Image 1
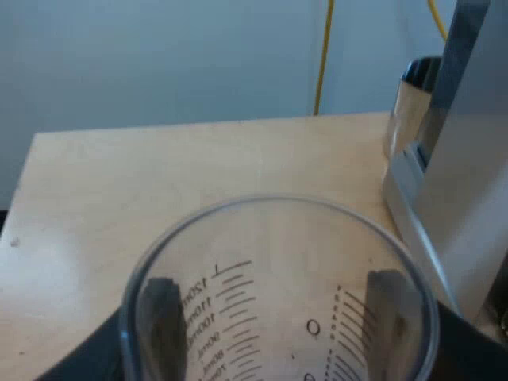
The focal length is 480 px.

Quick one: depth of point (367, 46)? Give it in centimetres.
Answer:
The picture puts point (367, 46) at a depth of 100.6 cm.
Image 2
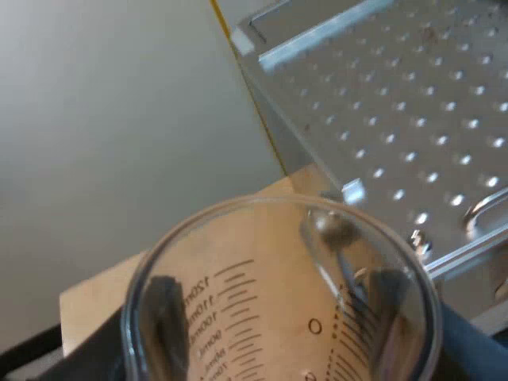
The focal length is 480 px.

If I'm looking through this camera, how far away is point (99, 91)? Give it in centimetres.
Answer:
The range from the camera to point (99, 91) is 103.2 cm.
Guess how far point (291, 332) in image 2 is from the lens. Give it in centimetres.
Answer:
The estimated depth of point (291, 332) in image 2 from the camera is 12.2 cm.
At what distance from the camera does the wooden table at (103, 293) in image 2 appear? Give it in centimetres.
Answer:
The wooden table at (103, 293) in image 2 lies at roughly 69.5 cm from the camera.
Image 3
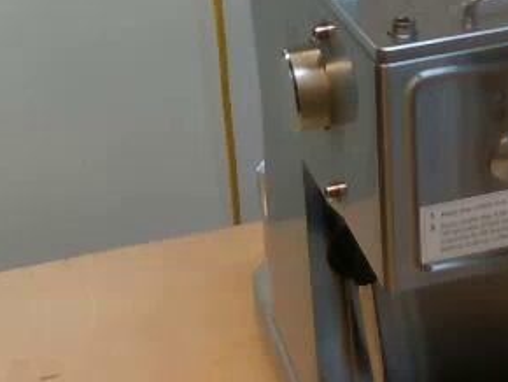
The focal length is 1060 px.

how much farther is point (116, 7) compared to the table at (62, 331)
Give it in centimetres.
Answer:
Along the viewing axis, point (116, 7) lies beyond the table at (62, 331) by 48.9 cm.
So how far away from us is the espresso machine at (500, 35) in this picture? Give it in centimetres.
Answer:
From where the picture was taken, the espresso machine at (500, 35) is about 34.9 cm away.
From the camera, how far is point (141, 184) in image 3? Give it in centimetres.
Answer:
Along the camera's viewing axis, point (141, 184) in image 3 is 137.2 cm out.
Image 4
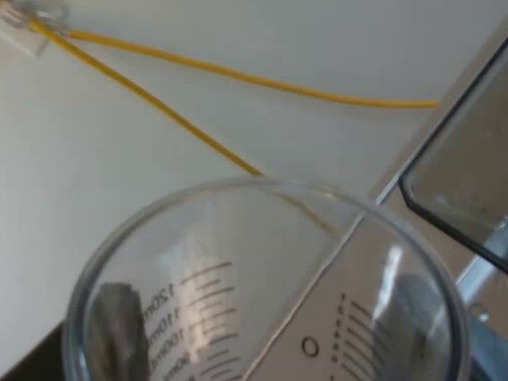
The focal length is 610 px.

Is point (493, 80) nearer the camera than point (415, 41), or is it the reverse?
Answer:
Depth-wise, of point (493, 80) and point (415, 41), the nearer is point (493, 80).
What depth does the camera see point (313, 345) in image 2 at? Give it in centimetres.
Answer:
The range from the camera to point (313, 345) in image 2 is 12.2 cm.
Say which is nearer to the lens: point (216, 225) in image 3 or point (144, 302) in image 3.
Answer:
Between point (216, 225) in image 3 and point (144, 302) in image 3, the one more in the foreground is point (144, 302) in image 3.
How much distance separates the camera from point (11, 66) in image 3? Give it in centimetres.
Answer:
The distance between the lens and point (11, 66) in image 3 is 125.7 cm.
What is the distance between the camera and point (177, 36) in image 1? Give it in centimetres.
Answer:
The distance between the lens and point (177, 36) in image 1 is 96.7 cm.
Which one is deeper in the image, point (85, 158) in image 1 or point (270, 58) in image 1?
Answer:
Of point (270, 58) in image 1 and point (85, 158) in image 1, the one with the larger depth is point (270, 58) in image 1.
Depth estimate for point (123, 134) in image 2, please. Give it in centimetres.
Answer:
Point (123, 134) in image 2 is at a depth of 111.3 cm.
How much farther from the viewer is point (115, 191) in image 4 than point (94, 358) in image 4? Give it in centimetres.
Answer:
The range offset of point (115, 191) in image 4 beyond point (94, 358) in image 4 is 84.5 cm.
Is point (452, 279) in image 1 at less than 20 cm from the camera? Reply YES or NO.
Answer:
NO
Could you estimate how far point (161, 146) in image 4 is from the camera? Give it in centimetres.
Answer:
Point (161, 146) in image 4 appears at a camera distance of 93.5 cm.
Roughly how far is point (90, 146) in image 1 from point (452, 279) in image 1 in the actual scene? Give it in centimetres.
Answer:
The actual distance between point (90, 146) in image 1 and point (452, 279) in image 1 is close to 39.2 cm.
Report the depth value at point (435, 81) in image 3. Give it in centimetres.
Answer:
Point (435, 81) in image 3 appears at a camera distance of 35.1 cm.
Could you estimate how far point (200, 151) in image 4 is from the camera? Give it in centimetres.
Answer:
In camera coordinates, point (200, 151) in image 4 has a depth of 96.3 cm.
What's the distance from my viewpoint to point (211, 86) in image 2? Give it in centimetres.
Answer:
Looking through the camera, point (211, 86) in image 2 is about 111.1 cm away.
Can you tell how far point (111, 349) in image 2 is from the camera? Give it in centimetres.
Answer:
The range from the camera to point (111, 349) in image 2 is 8.3 cm.
